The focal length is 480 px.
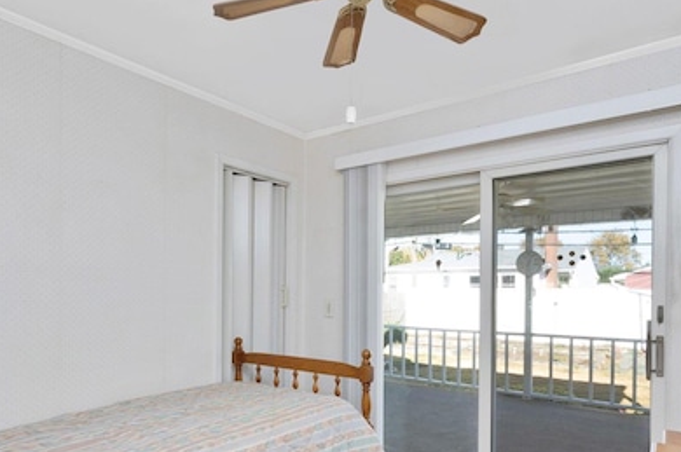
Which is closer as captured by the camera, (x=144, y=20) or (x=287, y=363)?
(x=144, y=20)

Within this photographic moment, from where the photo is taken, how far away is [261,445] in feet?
5.93

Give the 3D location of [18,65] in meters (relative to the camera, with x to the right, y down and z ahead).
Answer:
(-1.40, -0.68, 2.16)

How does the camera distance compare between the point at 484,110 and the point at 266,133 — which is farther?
the point at 266,133

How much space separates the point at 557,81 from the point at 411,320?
1.65 m

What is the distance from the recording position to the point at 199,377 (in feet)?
9.00

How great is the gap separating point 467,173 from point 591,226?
77 centimetres

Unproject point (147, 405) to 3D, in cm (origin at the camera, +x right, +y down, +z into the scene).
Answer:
(-94, 88, 226)

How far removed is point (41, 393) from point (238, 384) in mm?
1009

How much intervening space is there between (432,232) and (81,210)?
80.1 inches

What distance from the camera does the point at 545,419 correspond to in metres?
2.65

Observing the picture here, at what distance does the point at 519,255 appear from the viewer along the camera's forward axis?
2.72 metres

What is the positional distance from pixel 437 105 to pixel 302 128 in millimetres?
1003

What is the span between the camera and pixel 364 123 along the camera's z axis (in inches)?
132

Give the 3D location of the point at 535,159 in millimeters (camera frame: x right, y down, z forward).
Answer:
(1049, -345, 2628)

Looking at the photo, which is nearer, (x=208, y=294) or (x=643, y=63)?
(x=643, y=63)

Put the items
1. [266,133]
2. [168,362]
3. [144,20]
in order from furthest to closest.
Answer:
[266,133]
[168,362]
[144,20]

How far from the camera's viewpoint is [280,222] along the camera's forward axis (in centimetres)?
343

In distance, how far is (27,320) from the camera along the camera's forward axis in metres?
2.06

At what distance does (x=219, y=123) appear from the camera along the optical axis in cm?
304

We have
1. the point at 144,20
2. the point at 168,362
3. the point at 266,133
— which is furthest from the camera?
the point at 266,133

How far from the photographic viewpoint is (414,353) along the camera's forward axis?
3.20m

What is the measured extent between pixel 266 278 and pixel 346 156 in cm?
100
